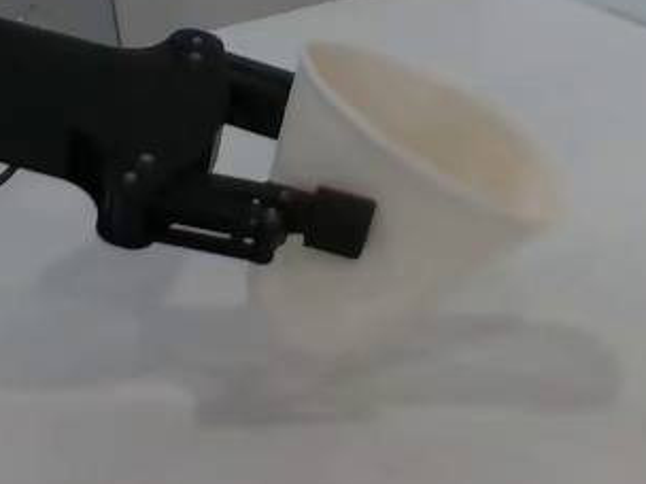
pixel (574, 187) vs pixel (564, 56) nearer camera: Pixel (574, 187).
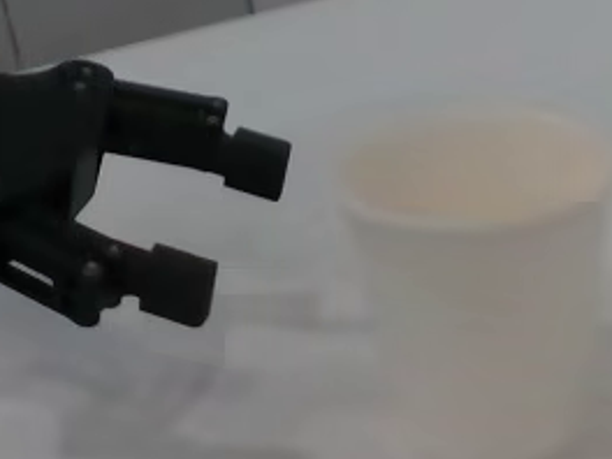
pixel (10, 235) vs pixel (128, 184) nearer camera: Pixel (10, 235).
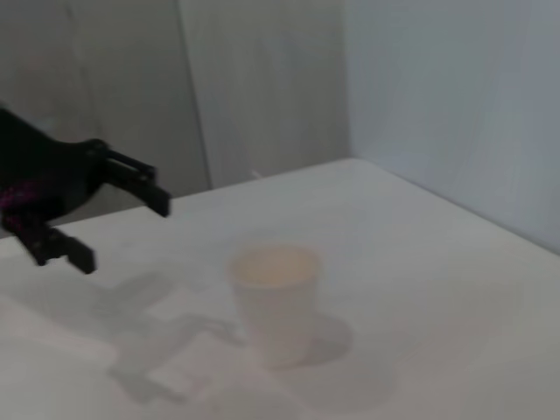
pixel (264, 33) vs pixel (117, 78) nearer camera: Pixel (264, 33).
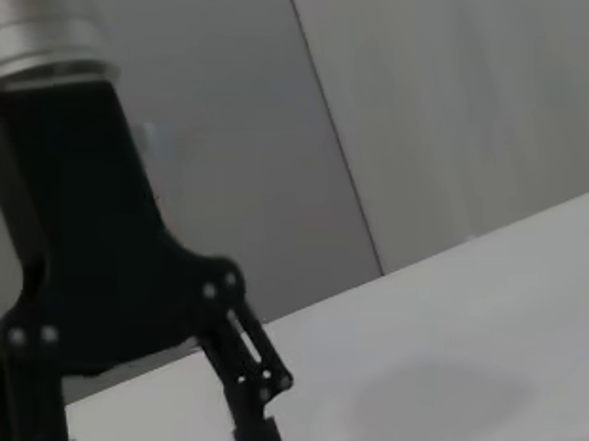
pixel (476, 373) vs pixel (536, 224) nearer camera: Pixel (476, 373).
